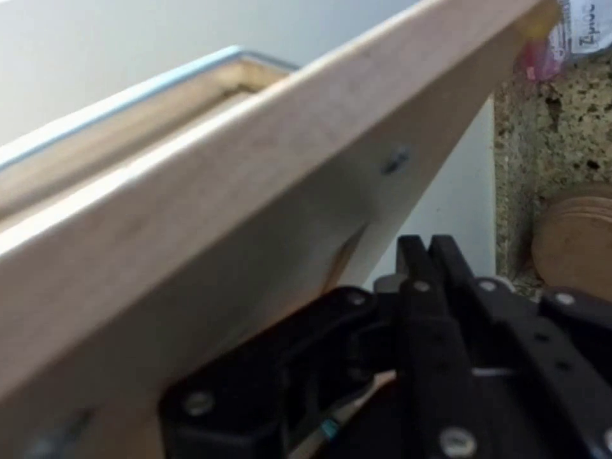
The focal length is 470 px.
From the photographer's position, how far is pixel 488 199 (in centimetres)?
68.5

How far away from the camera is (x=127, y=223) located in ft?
0.228

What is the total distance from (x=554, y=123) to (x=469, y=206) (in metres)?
0.192

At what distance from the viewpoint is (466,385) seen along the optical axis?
0.262 feet

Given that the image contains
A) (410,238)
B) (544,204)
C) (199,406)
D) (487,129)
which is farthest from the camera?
(544,204)

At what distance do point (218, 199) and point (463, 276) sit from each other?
8.6 centimetres

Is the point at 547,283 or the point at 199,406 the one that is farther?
the point at 547,283

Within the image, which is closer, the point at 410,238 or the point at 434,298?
the point at 434,298

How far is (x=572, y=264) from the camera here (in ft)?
2.243

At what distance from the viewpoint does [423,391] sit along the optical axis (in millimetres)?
78

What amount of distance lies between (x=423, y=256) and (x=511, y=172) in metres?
0.593

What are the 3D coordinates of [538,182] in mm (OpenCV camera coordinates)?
(383, -78, 743)

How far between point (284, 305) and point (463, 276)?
52 mm

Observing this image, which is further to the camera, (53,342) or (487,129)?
(487,129)

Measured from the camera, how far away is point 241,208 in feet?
0.253

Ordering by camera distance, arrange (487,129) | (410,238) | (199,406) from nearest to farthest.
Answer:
(199,406) < (410,238) < (487,129)

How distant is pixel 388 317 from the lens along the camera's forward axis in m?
0.121

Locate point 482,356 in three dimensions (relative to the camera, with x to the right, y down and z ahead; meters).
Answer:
(0.045, 0.032, 0.116)

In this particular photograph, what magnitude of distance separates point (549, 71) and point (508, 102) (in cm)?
6.1

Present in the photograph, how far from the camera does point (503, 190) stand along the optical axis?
0.682 metres

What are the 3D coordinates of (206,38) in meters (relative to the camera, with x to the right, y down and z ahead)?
(-0.066, -0.128, 0.319)

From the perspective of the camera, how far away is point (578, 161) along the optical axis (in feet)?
2.242

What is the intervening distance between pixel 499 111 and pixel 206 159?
640 millimetres
